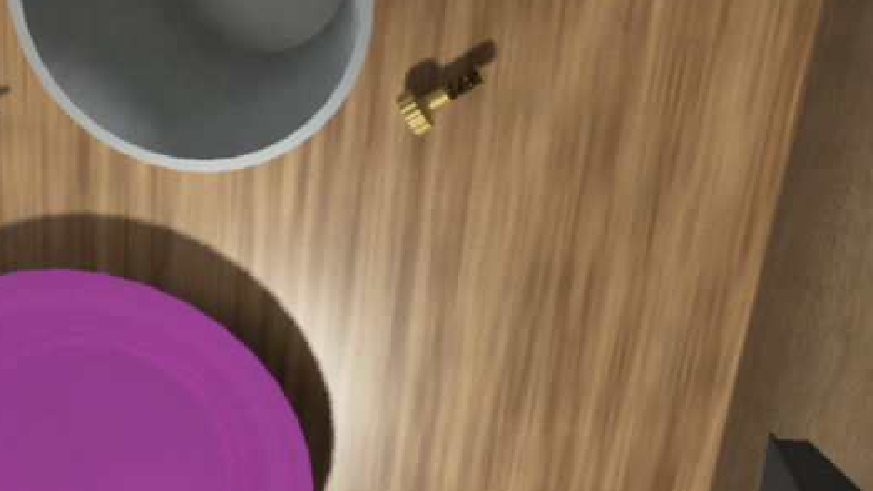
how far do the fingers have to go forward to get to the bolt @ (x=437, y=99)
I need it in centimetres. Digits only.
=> 18.4
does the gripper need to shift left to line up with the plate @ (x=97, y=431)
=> yes
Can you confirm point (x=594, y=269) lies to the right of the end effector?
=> yes
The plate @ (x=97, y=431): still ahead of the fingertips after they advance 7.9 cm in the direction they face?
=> yes
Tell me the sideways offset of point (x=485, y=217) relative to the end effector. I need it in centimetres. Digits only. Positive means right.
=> 2.0
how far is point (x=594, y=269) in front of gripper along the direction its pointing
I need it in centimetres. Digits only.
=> 19.2
